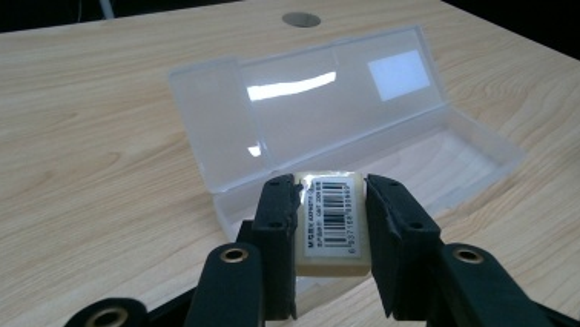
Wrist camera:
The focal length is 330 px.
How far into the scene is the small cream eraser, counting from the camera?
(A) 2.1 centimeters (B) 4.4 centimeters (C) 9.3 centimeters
C
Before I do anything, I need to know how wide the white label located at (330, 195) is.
1.4 centimeters
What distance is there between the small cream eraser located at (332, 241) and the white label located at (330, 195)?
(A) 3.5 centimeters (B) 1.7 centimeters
B
